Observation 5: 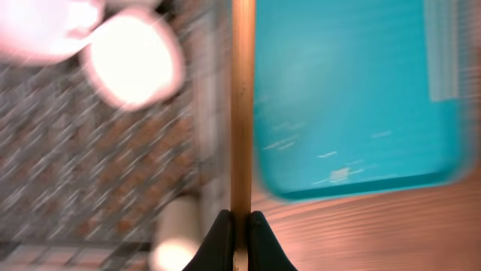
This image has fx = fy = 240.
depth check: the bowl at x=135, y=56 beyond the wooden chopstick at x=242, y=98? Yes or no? yes
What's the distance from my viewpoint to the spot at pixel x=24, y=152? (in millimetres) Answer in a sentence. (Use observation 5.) The range from the camera to the spot at pixel x=24, y=152 is 388 mm.
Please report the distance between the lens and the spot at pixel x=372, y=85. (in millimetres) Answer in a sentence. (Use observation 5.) The distance between the camera and the spot at pixel x=372, y=85 comes out to 357 mm.
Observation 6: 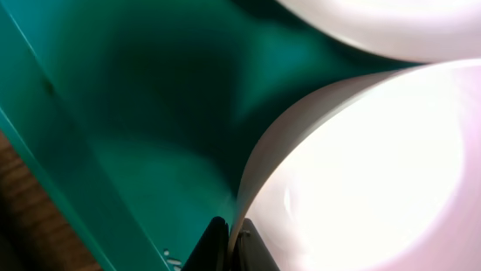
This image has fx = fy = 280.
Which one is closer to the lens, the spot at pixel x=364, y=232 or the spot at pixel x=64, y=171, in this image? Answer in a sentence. Of the spot at pixel x=364, y=232 and the spot at pixel x=64, y=171, the one in front from the camera's view is the spot at pixel x=64, y=171.
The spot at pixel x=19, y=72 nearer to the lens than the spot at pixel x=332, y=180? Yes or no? yes
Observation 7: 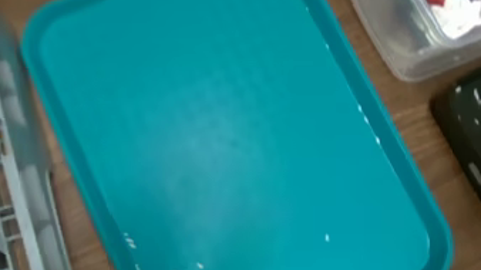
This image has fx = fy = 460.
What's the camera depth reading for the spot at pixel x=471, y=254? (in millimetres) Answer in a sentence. The estimated depth of the spot at pixel x=471, y=254 from the camera is 477 mm.
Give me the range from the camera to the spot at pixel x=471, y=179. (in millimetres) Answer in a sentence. The spot at pixel x=471, y=179 appears at a camera distance of 484 mm.
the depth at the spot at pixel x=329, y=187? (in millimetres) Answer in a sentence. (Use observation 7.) The camera is separated from the spot at pixel x=329, y=187 by 465 mm.
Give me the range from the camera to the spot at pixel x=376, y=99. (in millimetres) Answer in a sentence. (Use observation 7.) The range from the camera to the spot at pixel x=376, y=99 is 477 mm.
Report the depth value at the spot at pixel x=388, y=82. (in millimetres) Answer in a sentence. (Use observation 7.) The distance between the lens and the spot at pixel x=388, y=82 is 501 mm.
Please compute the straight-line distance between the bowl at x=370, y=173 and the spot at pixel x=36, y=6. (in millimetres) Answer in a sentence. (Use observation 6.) The actual distance between the bowl at x=370, y=173 and the spot at pixel x=36, y=6 is close to 142 mm.
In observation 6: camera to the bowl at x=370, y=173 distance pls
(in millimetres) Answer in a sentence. Along the camera's viewing axis, the bowl at x=370, y=173 is 124 mm out.
